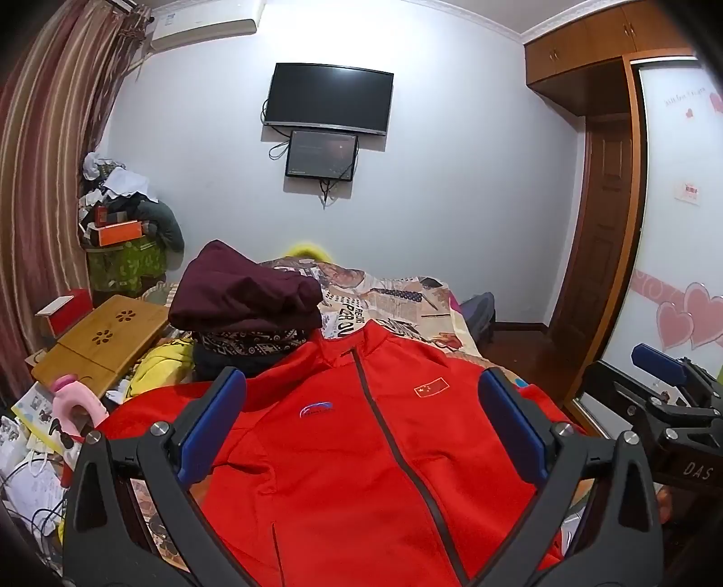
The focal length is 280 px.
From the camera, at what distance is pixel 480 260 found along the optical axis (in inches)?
70.14

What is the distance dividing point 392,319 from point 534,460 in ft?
2.71

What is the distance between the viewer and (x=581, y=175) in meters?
1.60

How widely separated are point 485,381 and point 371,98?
1.61 metres

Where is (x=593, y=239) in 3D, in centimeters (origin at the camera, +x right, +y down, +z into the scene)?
(174.8, -40.6, 151.8)

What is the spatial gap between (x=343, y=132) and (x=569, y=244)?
1.94 meters

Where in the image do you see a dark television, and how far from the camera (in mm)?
(329,97), 1231 mm

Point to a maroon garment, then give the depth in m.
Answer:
(244, 289), 0.401 m

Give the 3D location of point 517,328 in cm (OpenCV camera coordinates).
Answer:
(129.5, 30.6, 203.9)

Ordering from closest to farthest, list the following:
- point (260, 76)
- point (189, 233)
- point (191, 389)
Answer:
1. point (191, 389)
2. point (260, 76)
3. point (189, 233)

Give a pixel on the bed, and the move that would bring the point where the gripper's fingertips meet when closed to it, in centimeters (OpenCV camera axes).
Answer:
[407,298], offset (15.7, -1.3, 83.0)

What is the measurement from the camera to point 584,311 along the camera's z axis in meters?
1.58

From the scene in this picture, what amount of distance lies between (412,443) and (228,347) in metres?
0.33

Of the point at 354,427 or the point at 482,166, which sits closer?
the point at 354,427

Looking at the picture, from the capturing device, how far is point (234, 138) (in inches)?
50.35

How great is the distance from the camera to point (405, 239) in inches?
65.35

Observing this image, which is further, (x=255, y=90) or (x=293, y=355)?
(x=255, y=90)

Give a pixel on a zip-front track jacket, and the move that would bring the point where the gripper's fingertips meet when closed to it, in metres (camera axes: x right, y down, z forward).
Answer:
(362, 452), offset (0.000, 0.162, 0.168)

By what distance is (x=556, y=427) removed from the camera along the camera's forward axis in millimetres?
64

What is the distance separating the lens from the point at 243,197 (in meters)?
1.42

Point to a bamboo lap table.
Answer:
(100, 343)

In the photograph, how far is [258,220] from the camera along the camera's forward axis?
4.874 feet
